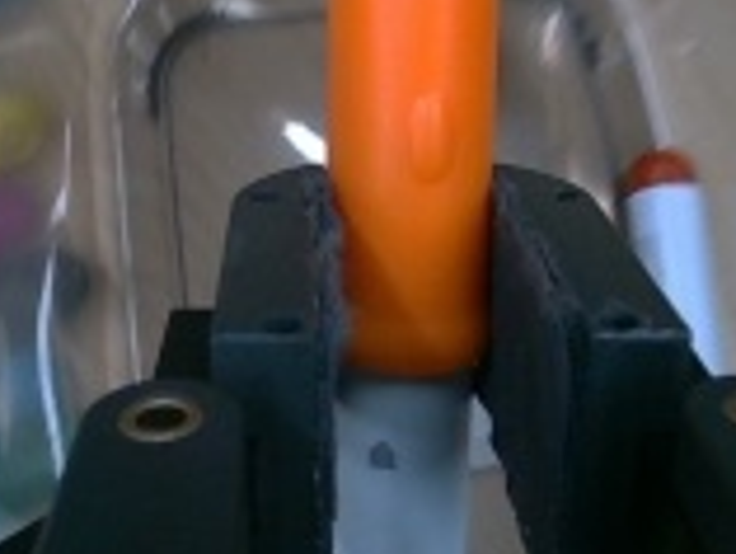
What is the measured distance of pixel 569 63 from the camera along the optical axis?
0.772ft

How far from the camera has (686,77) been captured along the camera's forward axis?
0.238m

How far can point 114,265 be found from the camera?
21.8cm

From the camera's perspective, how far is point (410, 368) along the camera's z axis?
9.7cm

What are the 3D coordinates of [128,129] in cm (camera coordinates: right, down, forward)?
(-5.3, -3.3, 22.3)

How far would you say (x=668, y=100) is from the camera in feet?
0.775

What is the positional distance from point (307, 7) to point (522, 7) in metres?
0.051

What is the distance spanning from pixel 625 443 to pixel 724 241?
173 millimetres

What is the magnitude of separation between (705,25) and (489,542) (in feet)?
0.422

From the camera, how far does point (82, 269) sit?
217mm

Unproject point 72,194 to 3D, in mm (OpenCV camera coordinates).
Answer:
(-65, -18, 220)

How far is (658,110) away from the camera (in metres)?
0.235

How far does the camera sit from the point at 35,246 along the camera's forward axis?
21.6cm

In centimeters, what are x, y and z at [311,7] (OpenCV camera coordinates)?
(-1.3, -6.3, 23.1)

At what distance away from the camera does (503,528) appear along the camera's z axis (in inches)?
8.48
